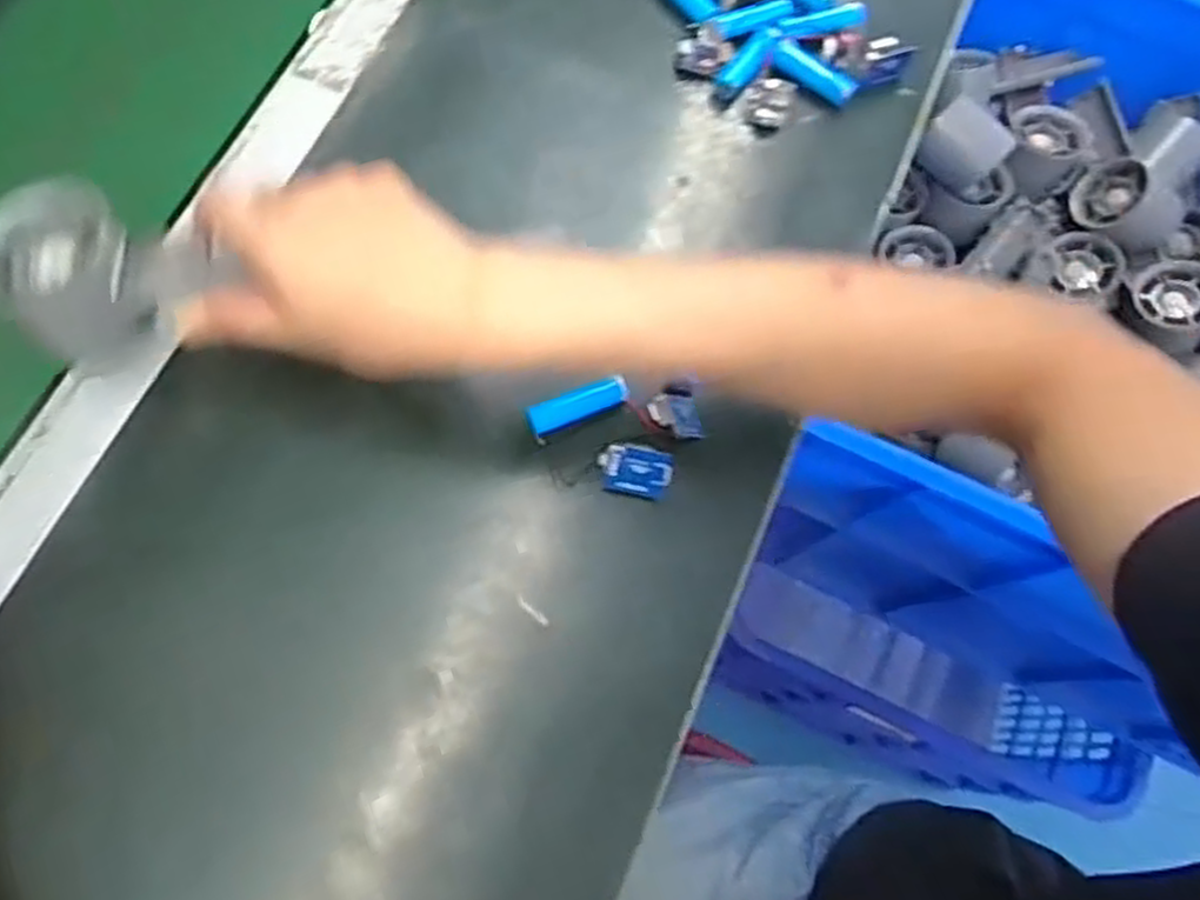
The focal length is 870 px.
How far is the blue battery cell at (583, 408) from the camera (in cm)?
43.5
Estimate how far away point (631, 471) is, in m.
0.421
